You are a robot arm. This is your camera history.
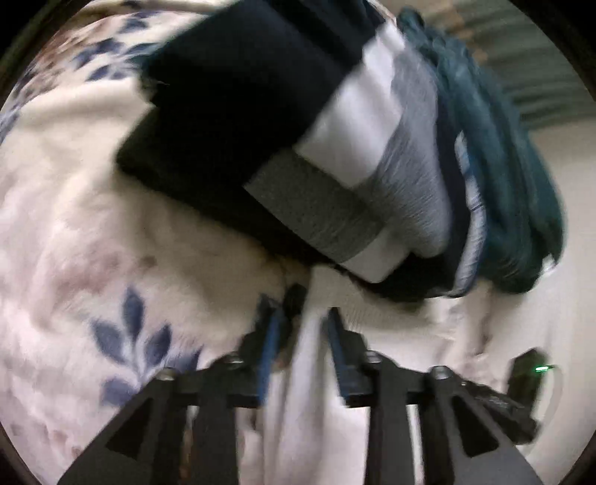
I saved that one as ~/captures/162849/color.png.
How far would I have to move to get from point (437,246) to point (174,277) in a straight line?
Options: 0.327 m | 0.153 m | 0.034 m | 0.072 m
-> 0.153 m
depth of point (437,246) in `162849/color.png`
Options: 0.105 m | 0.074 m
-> 0.105 m
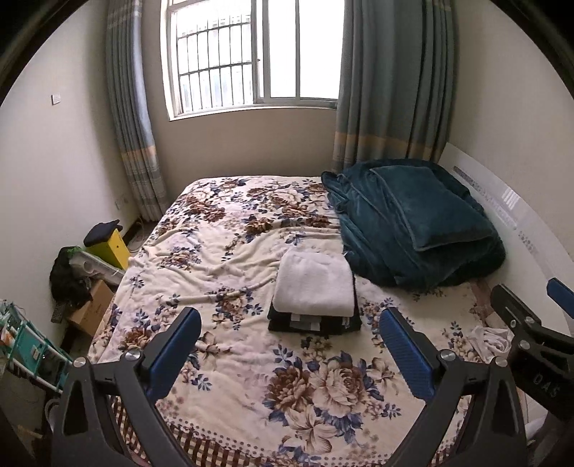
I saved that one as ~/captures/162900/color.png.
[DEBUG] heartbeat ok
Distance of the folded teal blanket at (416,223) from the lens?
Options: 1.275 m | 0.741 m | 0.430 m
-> 0.741 m
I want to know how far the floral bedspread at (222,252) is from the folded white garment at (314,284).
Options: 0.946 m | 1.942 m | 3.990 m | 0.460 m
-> 0.460 m
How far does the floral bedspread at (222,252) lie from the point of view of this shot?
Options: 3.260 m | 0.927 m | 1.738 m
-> 0.927 m
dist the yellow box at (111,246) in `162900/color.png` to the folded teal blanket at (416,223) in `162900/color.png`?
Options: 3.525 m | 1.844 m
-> 1.844 m
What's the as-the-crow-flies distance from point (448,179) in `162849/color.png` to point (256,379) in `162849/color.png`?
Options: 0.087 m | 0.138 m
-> 0.138 m
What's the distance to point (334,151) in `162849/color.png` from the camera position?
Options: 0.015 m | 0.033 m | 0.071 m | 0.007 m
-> 0.071 m
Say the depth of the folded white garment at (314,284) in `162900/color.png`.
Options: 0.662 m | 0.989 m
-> 0.662 m
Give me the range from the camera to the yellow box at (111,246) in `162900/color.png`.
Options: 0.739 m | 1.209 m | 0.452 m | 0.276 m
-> 1.209 m
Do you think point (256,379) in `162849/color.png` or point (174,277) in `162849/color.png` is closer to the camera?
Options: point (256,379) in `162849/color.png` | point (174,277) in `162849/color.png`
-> point (256,379) in `162849/color.png`
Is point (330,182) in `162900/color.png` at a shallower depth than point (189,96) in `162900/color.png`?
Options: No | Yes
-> Yes
